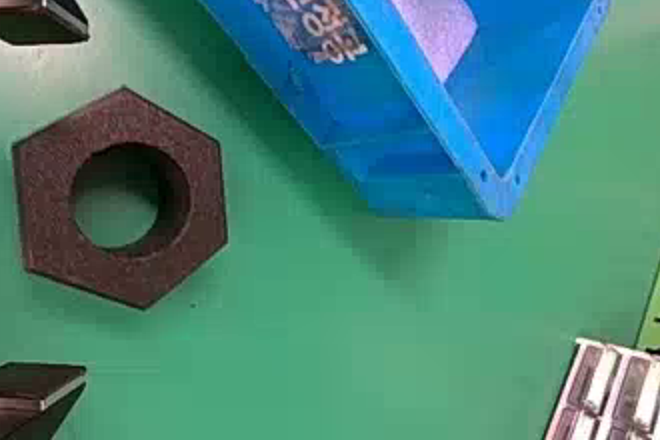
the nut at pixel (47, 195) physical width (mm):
84
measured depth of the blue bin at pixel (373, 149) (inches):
10.7
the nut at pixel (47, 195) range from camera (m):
0.166
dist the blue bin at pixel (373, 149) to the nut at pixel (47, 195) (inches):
7.2
